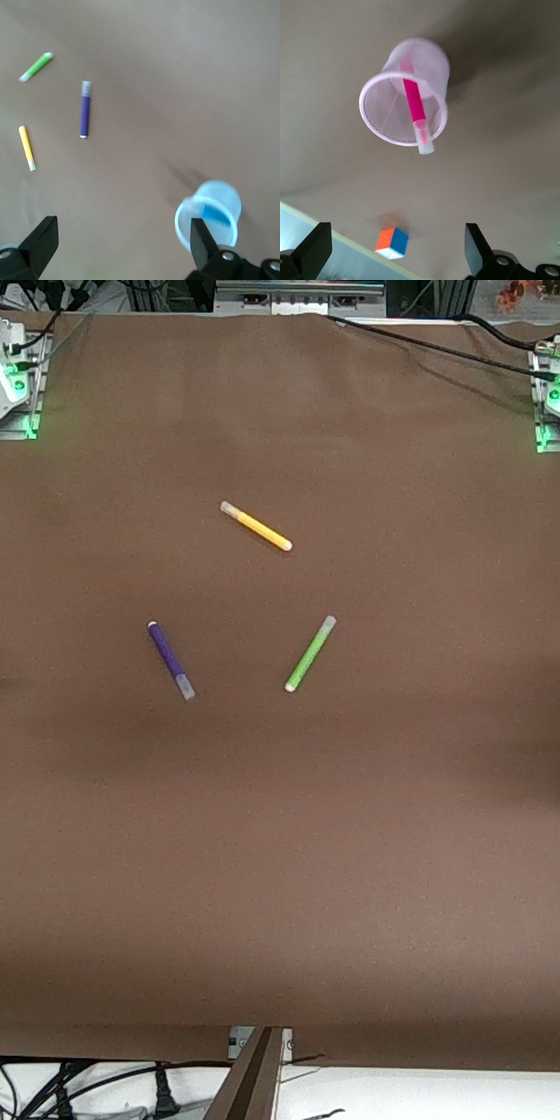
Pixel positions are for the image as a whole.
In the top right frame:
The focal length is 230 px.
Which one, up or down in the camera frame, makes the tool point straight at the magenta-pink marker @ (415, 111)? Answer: up
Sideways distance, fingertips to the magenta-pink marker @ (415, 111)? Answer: right by 0.012 m
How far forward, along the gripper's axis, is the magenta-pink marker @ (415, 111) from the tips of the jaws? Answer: 0.087 m
